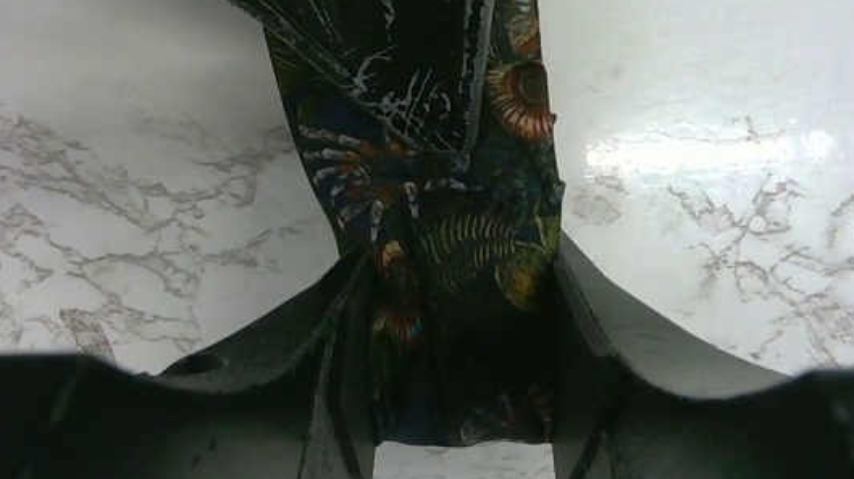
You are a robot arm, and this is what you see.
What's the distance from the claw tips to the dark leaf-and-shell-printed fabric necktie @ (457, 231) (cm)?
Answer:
approximately 3 centimetres
